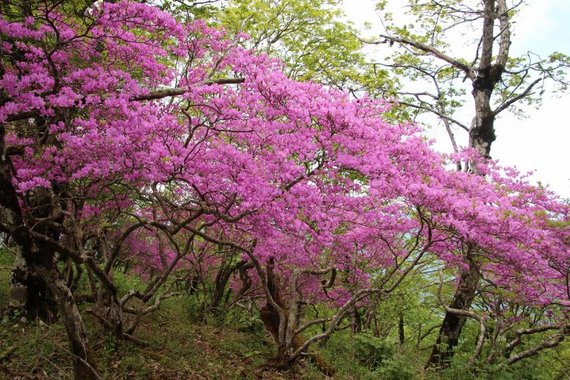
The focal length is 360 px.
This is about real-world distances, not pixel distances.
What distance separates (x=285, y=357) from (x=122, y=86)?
5807 mm

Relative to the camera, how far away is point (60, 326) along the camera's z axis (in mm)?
6641

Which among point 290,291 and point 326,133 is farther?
point 290,291

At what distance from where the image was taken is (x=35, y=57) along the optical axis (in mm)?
5527

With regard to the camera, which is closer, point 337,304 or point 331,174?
point 331,174

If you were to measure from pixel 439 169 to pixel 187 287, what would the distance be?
795 cm

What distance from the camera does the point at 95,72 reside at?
17.8 feet

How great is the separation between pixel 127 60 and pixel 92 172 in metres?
2.41

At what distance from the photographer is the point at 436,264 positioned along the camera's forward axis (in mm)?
10695

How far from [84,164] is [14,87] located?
4.53ft

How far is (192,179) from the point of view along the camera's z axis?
6258mm

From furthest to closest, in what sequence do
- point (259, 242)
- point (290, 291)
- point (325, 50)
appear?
point (325, 50), point (259, 242), point (290, 291)

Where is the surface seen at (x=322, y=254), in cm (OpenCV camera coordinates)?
(107, 183, 1021)

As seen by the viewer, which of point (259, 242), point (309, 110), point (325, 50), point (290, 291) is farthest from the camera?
point (325, 50)

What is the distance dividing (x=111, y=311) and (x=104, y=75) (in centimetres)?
399

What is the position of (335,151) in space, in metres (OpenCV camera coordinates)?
(0.93, -0.71, 6.52)

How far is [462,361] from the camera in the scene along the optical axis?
674 cm

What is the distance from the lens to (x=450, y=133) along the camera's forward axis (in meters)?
14.0

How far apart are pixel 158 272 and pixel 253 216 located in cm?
1094

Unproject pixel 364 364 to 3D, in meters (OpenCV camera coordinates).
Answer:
(1.84, 4.05, 8.29)

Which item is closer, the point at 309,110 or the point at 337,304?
the point at 309,110

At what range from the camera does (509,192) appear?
842cm

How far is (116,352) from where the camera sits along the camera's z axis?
19.8 feet
